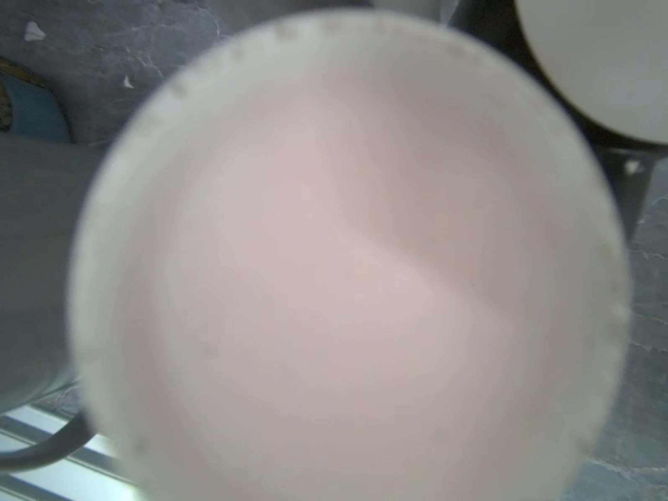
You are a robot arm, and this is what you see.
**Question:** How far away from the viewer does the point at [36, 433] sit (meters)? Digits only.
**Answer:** 0.168

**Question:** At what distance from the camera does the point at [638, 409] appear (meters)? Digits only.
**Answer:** 0.124

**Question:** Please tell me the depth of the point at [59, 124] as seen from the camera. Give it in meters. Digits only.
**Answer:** 0.143

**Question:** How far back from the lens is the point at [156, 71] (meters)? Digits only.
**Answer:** 0.142

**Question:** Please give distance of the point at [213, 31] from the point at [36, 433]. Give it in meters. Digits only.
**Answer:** 0.213

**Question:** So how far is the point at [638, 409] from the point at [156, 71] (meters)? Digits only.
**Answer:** 0.278

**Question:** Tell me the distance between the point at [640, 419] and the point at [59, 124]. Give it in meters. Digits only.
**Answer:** 0.305

